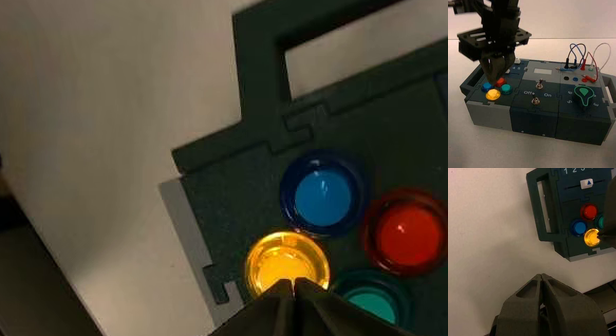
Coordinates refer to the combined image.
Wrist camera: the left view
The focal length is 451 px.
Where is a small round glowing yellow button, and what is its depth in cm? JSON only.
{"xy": [287, 262], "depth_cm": 17.5}
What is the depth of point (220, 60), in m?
0.260
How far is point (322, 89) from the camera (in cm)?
16.6
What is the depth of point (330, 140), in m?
0.169
